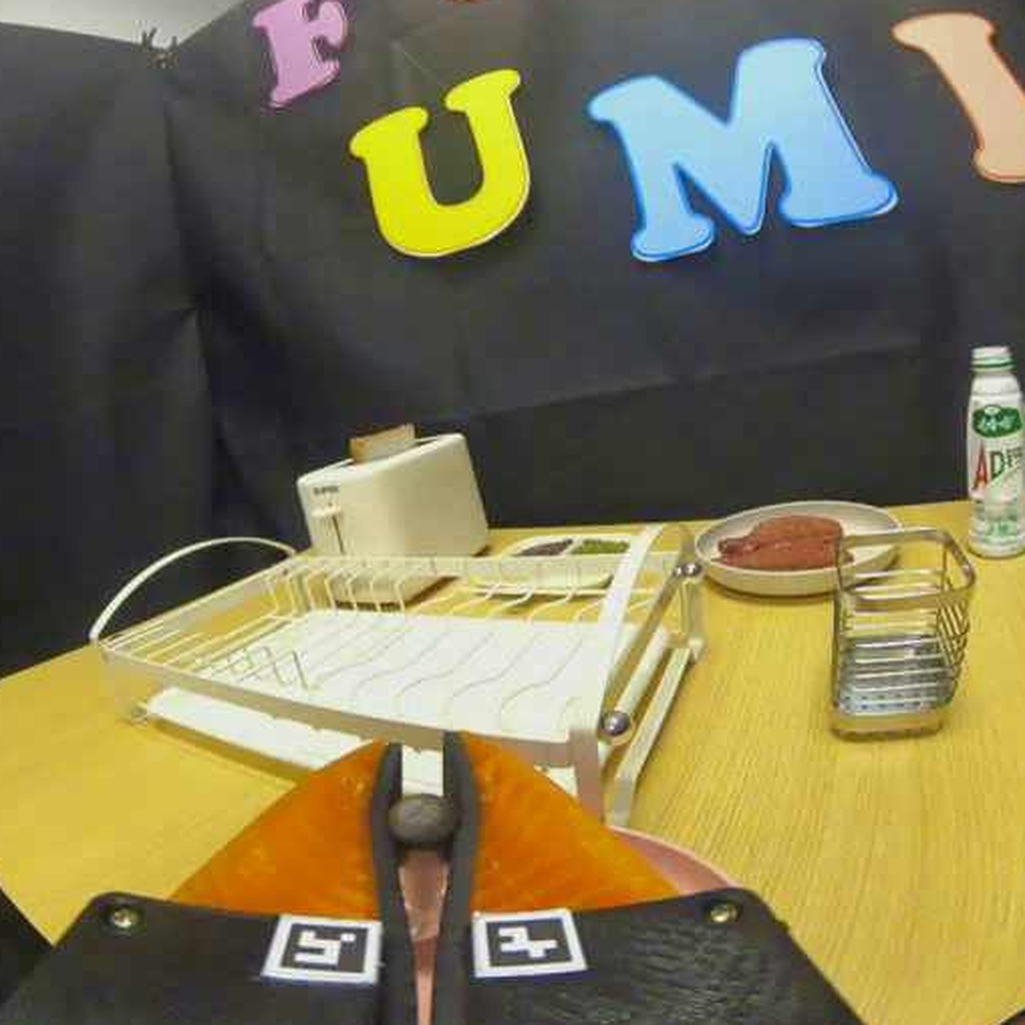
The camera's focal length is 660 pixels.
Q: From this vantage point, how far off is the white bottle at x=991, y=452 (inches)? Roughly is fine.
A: About 15 inches.
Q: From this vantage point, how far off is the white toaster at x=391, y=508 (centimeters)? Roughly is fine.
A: About 65 centimeters.
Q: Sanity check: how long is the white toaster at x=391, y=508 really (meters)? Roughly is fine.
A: About 0.20 meters.
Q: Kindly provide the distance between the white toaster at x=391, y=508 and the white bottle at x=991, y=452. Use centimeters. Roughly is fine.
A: About 56 centimeters.
